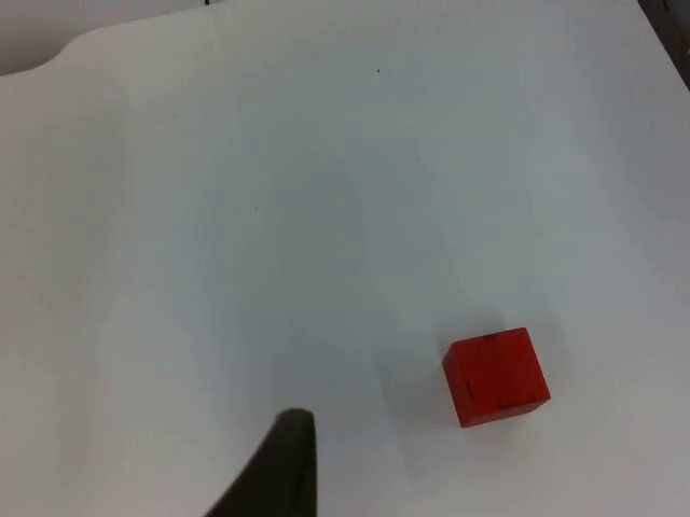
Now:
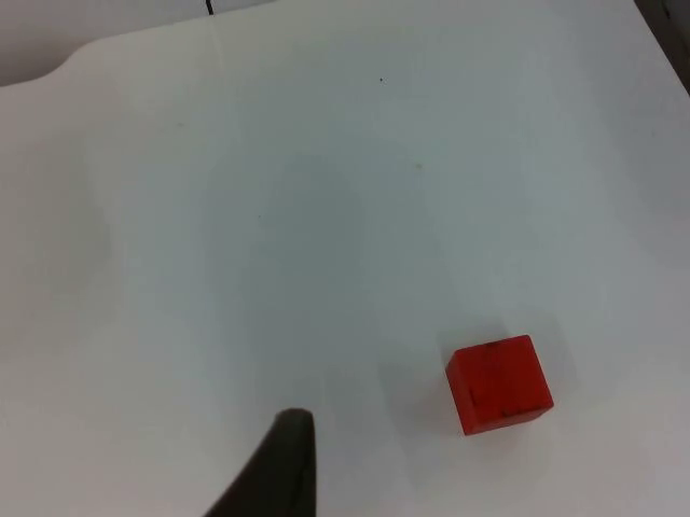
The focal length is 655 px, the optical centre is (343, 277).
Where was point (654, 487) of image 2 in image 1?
[651, 479]
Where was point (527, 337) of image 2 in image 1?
[524, 330]
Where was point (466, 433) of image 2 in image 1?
[462, 425]
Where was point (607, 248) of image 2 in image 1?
[604, 240]
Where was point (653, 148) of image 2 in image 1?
[651, 140]
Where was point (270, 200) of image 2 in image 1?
[266, 192]
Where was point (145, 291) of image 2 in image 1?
[141, 283]
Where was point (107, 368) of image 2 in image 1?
[103, 360]
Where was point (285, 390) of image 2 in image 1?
[281, 382]
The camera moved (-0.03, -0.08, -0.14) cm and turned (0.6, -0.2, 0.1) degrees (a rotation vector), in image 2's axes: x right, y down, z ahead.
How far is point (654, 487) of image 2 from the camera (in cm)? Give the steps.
In image 1: (651, 479)
Lens distortion: small
With the camera's turn undone = (651, 479) rotated by (-0.6, 0.2, -0.1) degrees = (655, 486)
Shift in x = 655 - 654 = 1 px, too small to triangulate
Depth ≈ 43.6 cm
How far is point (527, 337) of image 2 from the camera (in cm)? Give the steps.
In image 1: (524, 330)
Lens distortion: small
With the camera's turn undone = (524, 330) rotated by (-0.6, 0.2, -0.1) degrees = (527, 337)
Shift in x = 527 - 527 = 0 px, too small to triangulate
Depth ≈ 42.7 cm
